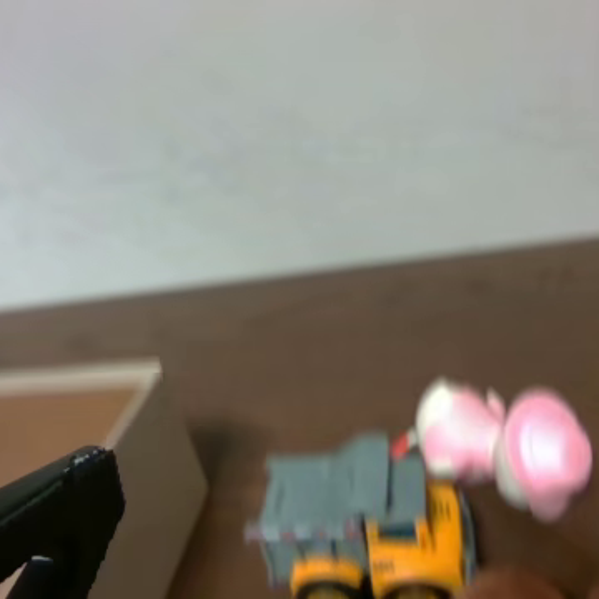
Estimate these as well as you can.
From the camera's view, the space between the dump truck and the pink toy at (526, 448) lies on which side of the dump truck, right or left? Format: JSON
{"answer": "right"}

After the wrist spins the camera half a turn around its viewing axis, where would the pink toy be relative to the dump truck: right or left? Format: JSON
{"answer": "left"}

